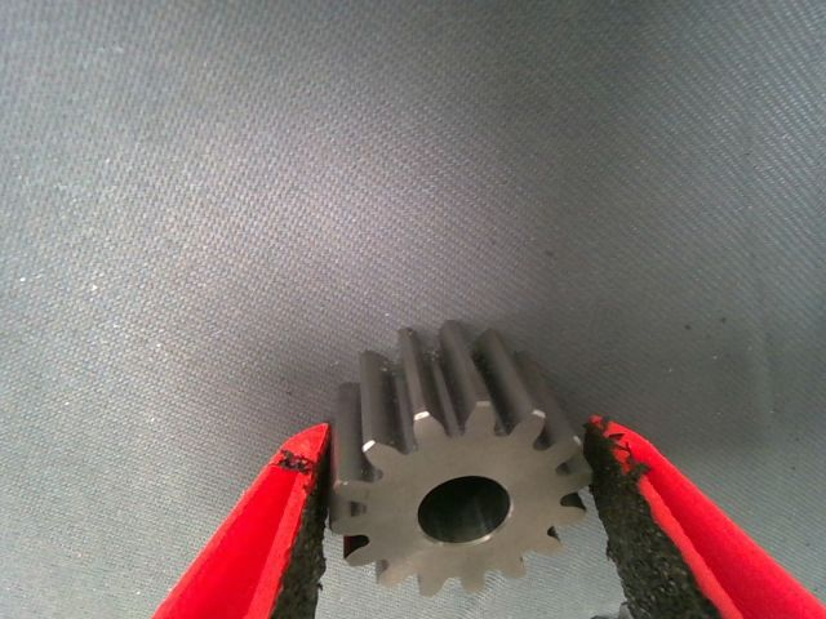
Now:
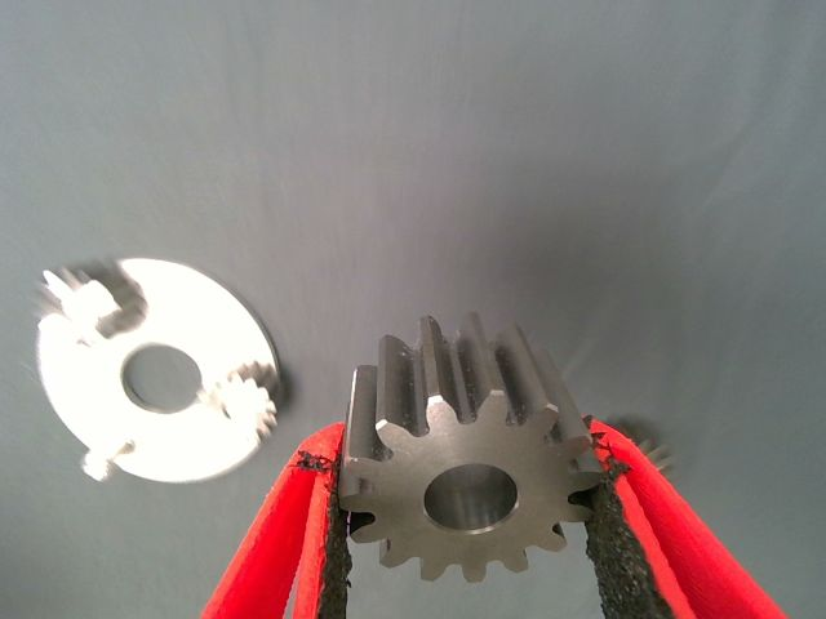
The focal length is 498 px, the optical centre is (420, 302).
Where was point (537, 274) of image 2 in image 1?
[421, 316]
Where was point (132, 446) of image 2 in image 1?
out of view
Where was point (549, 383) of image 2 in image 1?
on the gripper
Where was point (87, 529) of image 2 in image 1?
out of view
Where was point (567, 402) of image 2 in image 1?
on the gripper
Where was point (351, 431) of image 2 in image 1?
on the gripper
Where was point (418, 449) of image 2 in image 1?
moved
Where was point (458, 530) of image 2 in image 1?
moved
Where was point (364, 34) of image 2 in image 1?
out of view
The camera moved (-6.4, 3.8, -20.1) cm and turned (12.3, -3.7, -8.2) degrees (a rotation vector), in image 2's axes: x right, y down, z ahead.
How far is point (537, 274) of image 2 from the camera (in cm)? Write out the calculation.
Match in image 1: (421, 316)
Lens distortion: small
With the camera's turn undone = (421, 316) rotated by (-12.3, 3.7, 8.2) degrees = (444, 427)
Shift in y = 427 - 274 = 153 px
Pixels from centre = 427 - 302 = 125 px
Depth = (focal length × move down - pixels from centre × move ahead) / shift = (498 × 3.8 - 125 × (-20.1)) / 153 = (1892.4 - (-2512.5)) / 153 = 4404.9 / 153 = 28.8 cm
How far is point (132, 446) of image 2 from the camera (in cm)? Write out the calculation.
Match in image 1: out of view, so can't triangulate
Depth ≈ 29.5 cm
